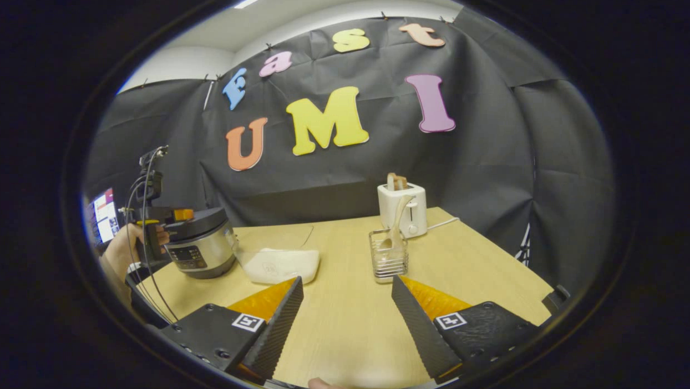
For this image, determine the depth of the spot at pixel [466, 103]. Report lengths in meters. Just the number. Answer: 0.547
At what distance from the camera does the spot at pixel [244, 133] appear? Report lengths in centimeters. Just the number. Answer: 87.0
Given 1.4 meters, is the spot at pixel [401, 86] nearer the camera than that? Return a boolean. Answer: True
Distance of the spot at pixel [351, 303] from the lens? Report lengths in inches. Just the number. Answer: 11.2
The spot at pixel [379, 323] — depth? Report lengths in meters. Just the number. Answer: 0.220
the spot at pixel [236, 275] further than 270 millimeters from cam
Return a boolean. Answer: True
